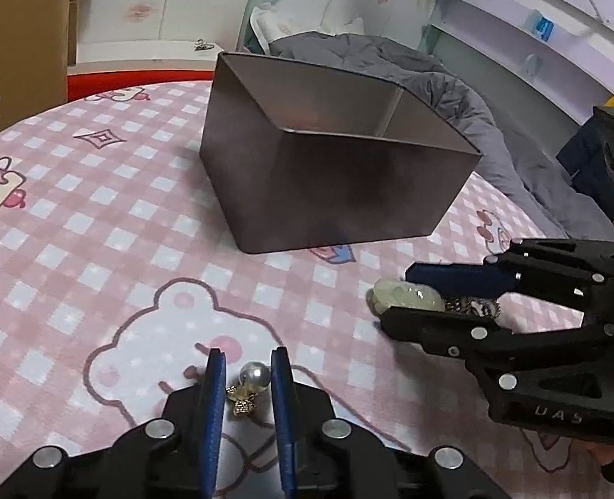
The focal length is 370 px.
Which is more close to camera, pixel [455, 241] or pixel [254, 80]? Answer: Pixel [254, 80].
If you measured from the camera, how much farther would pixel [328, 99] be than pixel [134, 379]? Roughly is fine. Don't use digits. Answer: One hundred twenty-three millimetres.
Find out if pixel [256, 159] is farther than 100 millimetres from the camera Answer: Yes.
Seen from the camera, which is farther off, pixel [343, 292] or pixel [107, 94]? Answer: Pixel [107, 94].
